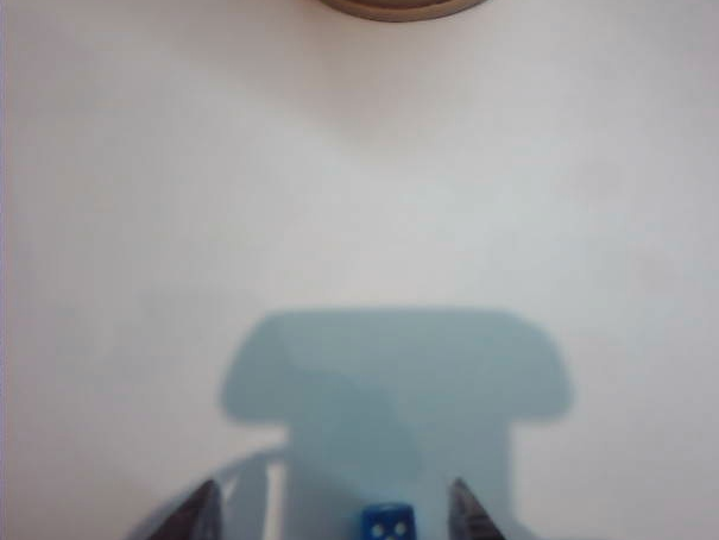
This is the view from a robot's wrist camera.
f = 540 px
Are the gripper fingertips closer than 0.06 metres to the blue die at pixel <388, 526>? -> yes
